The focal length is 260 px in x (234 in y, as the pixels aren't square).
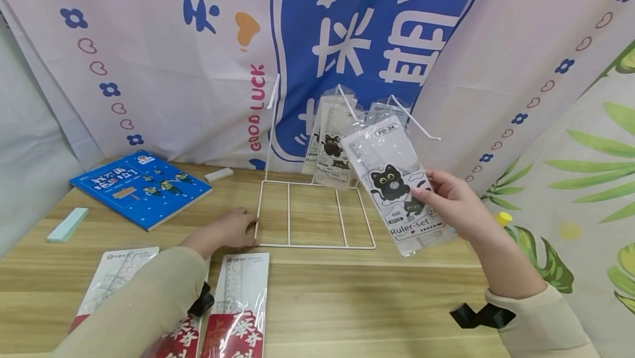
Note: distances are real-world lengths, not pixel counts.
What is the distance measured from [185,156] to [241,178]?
155mm

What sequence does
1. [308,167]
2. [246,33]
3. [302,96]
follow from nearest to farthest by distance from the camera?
[246,33], [302,96], [308,167]

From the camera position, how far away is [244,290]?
1.388 ft

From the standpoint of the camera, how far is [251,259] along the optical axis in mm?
464

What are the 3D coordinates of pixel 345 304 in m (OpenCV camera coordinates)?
(0.048, 0.239, 0.438)

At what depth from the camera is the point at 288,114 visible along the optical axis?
1.890 feet

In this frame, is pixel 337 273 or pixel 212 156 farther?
pixel 212 156

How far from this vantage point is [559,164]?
555mm

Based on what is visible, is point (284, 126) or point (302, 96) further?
point (284, 126)

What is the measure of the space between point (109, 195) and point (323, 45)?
52.2 centimetres

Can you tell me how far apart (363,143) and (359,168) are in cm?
3.8

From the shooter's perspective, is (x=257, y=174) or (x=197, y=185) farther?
(x=257, y=174)

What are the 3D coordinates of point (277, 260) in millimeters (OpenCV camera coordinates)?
(-76, 169, 483)

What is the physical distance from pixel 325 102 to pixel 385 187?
22.5 centimetres

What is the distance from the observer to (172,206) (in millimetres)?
531

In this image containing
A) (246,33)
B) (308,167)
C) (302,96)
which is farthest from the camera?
(308,167)

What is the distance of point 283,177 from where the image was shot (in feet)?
2.181

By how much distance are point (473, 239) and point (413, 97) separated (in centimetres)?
36.2

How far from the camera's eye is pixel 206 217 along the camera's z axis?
0.534 m

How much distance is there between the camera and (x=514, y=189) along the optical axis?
66.2 cm

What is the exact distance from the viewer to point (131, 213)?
497 mm

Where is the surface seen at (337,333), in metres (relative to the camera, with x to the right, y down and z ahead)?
(0.032, 0.270, 0.399)

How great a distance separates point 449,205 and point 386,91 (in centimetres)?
33.0
